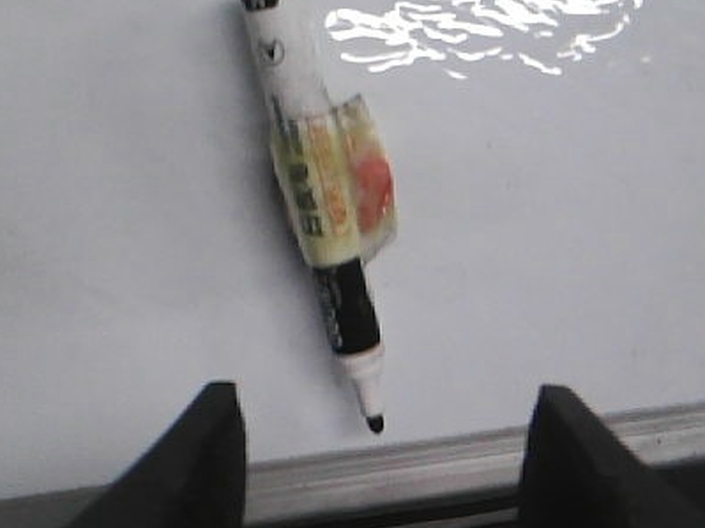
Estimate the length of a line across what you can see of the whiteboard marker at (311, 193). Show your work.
Physical size ≈ 1.7 cm
Opposite edges: (284, 199), (352, 185)
Size in pixels = √((352 - 284)² + (199 - 185)²) = 69 px
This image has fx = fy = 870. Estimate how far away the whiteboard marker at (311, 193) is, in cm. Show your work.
Distance from the camera = focal length × physical size / size in pixels = 870 × 1.7 / 69 = 21.4 cm
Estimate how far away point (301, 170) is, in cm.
21.3
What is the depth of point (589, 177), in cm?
24.9
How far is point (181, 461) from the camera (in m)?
0.089
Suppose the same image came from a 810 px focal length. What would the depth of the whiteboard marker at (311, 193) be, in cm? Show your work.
Distance from the camera = focal length × physical size / size in pixels = 810 × 1.7 / 69 = 20.0 cm
